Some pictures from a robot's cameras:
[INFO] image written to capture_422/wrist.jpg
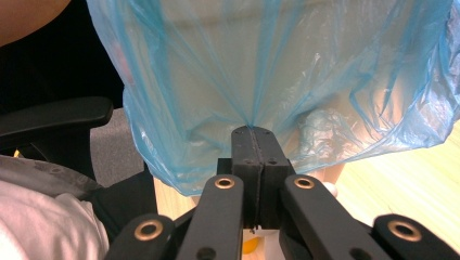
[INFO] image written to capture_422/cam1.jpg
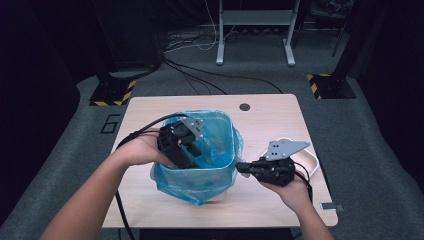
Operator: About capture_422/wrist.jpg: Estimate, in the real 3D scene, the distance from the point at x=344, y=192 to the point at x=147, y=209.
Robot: 12.8 in
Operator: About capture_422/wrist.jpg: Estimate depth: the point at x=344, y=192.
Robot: 13.3 in
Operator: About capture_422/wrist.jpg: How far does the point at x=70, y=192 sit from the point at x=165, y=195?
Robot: 8.1 in
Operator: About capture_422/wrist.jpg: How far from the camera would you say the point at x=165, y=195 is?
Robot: 13.9 in
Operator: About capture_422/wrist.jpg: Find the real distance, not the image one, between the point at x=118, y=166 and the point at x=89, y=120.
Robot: 35.4 in
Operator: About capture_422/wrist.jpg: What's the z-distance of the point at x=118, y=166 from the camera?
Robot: 48.2 in
